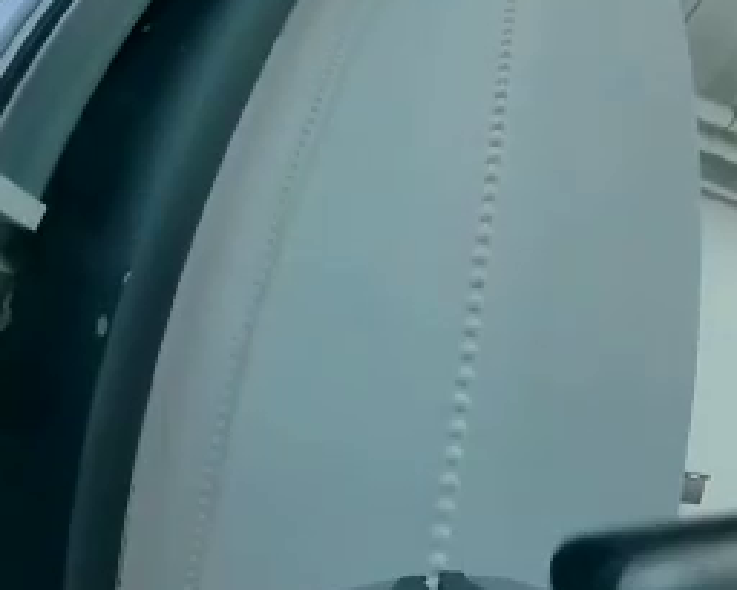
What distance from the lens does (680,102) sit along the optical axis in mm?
204

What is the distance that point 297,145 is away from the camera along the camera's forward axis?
203mm

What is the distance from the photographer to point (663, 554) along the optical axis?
6.8 cm

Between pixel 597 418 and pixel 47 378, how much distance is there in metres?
0.213

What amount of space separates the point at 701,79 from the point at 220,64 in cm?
235.6

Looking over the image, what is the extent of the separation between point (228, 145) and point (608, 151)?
0.592 ft

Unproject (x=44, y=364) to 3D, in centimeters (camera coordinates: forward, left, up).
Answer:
(14.2, 11.9, -2.1)

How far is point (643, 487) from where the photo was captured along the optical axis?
147 mm

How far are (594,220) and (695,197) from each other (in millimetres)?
62

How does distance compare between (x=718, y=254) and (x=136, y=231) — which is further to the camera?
(x=718, y=254)

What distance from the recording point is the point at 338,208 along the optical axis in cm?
19.3

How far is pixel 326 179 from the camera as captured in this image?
0.647 feet

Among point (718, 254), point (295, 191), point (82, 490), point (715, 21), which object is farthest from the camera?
point (718, 254)

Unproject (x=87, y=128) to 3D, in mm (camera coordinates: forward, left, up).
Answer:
(169, 118, 73)

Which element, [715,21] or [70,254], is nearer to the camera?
[70,254]

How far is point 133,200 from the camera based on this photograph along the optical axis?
160 millimetres

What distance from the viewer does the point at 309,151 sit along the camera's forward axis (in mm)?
202
